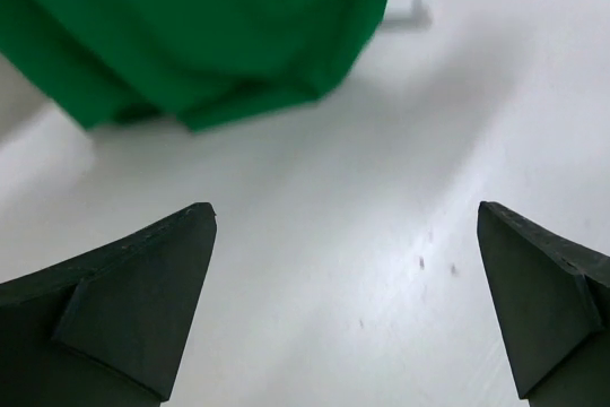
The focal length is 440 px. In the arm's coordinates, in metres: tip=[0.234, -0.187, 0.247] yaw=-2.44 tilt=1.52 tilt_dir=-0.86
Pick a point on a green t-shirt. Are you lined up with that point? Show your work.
Green t-shirt: pixel (207, 5)
Spot straight below the gripper: (401, 362)
Gap right in the image: about -0.138 m
Gap up in the image: about 0.261 m
Image right, in the arm's axes = (cos(yaw), sin(yaw)) = (cos(-2.44), sin(-2.44)) = (-0.764, -0.645)
Image up, in the arm's axes = (-sin(yaw), cos(yaw)) = (0.645, -0.764)
Move = gap right * image right + gap up * image up = -0.138 * (-0.764, -0.645) + 0.261 * (0.645, -0.764) = (0.274, -0.110) m
Target = tip + move = (0.234, -0.187) + (0.274, -0.110) = (0.508, -0.297) m
Distance to move = sqrt(0.274^2 + (-0.110)^2) = 0.295 m
Lined up (within 0.02 m)? 0.295 >= 0.02, so no
